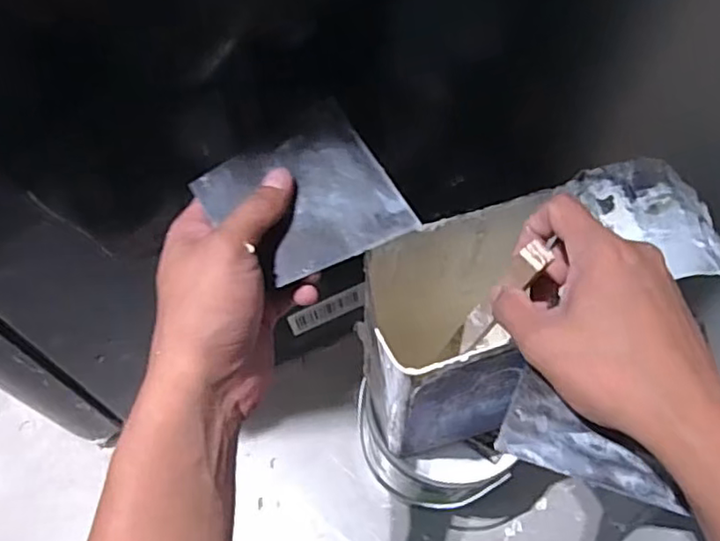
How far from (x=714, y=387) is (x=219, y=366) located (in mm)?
233

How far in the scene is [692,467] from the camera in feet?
0.925

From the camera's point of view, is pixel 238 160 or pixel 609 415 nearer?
pixel 609 415

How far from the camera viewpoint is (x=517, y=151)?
654 mm

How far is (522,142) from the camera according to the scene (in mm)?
652

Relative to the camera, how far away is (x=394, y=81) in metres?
0.617

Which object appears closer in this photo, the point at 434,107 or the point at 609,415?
the point at 609,415

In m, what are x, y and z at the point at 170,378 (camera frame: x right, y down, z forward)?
(-0.087, 0.049, 0.287)

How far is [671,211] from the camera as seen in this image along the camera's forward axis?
16.59 inches

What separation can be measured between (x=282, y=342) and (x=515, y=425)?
1.832 ft

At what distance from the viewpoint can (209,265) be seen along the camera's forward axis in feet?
0.976

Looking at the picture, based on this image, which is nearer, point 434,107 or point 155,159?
point 155,159

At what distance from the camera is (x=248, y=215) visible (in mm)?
314

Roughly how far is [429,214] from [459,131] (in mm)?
90

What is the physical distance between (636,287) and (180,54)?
1.220 feet

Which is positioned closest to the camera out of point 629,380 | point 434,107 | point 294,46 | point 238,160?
point 629,380

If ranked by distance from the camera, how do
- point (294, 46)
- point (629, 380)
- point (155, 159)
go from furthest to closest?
point (294, 46) → point (155, 159) → point (629, 380)

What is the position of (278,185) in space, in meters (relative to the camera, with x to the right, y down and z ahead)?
(-0.044, -0.046, 0.339)

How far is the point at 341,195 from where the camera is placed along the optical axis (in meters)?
0.353

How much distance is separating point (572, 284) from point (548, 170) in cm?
36.1

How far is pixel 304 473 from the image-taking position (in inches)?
31.83

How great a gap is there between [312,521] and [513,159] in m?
0.498

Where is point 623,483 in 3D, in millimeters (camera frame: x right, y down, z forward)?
(137, 111, 326)
